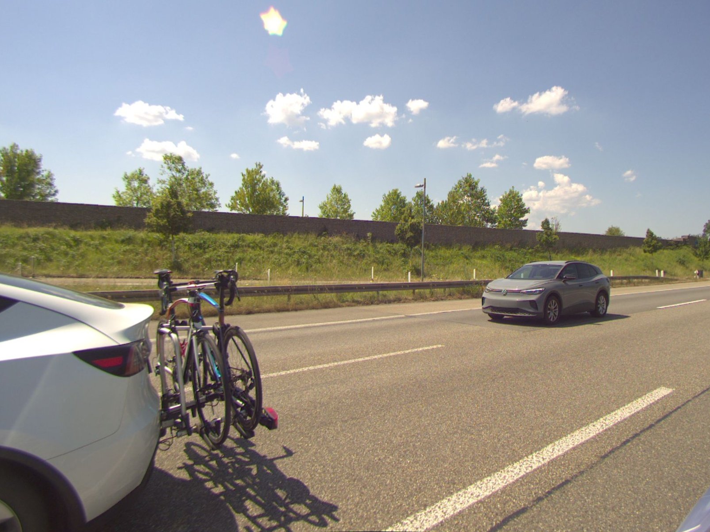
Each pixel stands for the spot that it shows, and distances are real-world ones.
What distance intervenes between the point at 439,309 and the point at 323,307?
3830mm

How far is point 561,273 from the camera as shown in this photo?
1133 centimetres

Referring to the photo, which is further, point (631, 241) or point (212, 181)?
point (631, 241)

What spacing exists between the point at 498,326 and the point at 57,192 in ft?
188

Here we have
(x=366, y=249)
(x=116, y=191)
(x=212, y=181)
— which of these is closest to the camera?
(x=366, y=249)

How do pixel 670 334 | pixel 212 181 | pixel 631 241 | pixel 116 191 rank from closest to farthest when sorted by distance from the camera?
pixel 670 334 < pixel 116 191 < pixel 212 181 < pixel 631 241

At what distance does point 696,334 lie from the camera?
906cm

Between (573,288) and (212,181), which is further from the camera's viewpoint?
(212,181)

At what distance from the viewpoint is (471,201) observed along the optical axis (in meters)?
55.9

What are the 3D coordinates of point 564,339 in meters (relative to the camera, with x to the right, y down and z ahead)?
(4.16, 1.40, 8.56)

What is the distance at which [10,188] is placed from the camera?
102ft

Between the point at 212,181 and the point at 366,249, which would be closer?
the point at 366,249

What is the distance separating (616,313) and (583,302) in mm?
2086

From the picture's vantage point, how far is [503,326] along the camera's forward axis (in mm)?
10254

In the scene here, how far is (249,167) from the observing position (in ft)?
130

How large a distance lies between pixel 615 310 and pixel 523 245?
39.5 metres

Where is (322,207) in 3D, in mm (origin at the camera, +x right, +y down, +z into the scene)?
(-4832, -8491, 67053)

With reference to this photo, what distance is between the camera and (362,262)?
38.0 m

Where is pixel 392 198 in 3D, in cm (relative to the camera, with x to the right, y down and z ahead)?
(623, -1088, 7314)

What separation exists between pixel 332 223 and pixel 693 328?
3271 cm

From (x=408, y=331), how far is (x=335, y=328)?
1715 mm

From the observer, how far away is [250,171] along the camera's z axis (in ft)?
127

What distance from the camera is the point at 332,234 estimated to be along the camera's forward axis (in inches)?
1591
